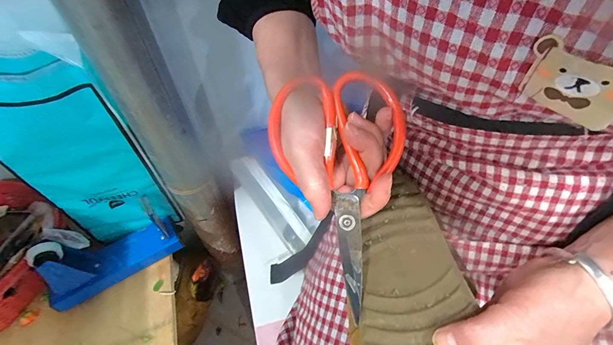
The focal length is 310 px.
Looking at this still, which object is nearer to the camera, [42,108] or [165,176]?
[42,108]

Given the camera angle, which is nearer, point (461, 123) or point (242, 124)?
point (461, 123)

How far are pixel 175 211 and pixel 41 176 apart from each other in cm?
20.3

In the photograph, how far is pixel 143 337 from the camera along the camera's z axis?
1.520 feet

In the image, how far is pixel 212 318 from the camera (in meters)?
0.775

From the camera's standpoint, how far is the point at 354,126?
22.6 cm

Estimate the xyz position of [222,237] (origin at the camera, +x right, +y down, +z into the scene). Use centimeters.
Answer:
(-17.7, 13.6, 64.7)

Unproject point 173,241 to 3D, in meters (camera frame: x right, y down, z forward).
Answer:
(-0.233, 0.120, 0.535)

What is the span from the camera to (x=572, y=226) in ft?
0.798

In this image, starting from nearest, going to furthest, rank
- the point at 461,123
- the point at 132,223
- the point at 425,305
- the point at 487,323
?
the point at 487,323 < the point at 425,305 < the point at 461,123 < the point at 132,223

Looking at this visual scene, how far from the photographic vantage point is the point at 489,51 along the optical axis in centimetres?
14.7

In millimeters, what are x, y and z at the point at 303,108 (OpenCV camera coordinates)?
(-2, -48, 229)

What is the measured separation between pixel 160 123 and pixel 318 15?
26.9 centimetres

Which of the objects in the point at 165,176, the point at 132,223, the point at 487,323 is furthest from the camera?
the point at 132,223

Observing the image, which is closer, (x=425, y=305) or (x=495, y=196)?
(x=425, y=305)

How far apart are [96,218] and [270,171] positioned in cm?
29.4

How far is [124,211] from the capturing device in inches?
20.15

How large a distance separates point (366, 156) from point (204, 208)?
403mm

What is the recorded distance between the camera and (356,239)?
0.228m

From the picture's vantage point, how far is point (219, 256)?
0.703m

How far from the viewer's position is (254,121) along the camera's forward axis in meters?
0.565

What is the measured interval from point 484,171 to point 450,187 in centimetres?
3.8

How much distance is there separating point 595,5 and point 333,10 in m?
0.126
